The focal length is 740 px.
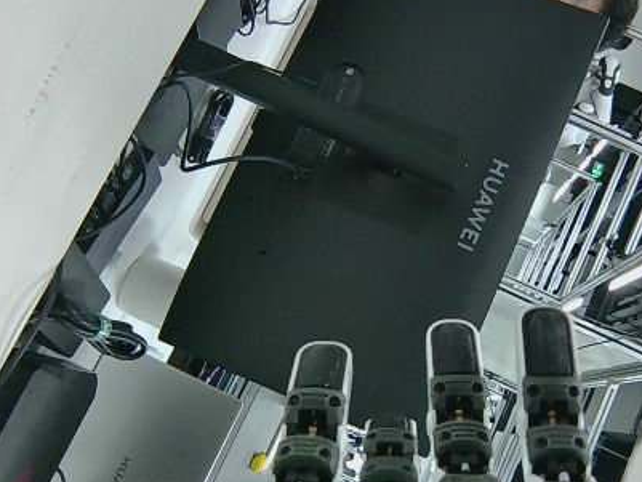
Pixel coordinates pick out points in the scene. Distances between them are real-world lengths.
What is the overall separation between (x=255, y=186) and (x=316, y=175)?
0.223 feet

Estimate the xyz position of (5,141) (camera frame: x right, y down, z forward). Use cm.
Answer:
(-19.2, -6.0, 48.2)

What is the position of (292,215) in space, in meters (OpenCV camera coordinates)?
(-0.030, -0.027, 0.809)

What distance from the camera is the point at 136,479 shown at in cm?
89.8

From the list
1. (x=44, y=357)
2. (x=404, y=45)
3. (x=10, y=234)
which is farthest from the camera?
(x=404, y=45)

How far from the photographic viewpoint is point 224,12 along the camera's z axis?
0.812 metres

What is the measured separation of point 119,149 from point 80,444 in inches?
18.44

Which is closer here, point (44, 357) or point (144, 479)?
point (44, 357)

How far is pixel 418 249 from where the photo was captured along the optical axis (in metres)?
0.772

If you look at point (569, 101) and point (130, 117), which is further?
point (569, 101)

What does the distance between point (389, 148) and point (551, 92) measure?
0.702 feet

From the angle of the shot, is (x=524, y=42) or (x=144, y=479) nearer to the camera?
(x=524, y=42)

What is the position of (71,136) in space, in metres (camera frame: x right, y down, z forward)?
(-0.174, -0.072, 0.548)

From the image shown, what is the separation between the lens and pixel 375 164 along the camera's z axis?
0.807 metres

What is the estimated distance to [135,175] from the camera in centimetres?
80.2

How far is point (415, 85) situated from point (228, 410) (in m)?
0.432

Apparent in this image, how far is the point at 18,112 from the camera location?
0.483 metres

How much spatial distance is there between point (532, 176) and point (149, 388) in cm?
52.4

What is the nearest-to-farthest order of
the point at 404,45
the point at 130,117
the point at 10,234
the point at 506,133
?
the point at 10,234 < the point at 130,117 < the point at 506,133 < the point at 404,45

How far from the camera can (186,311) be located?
80.9 cm

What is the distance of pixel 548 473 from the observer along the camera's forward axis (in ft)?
0.618

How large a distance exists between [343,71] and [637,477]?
2.577 feet

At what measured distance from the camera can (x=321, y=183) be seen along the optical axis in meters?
0.813
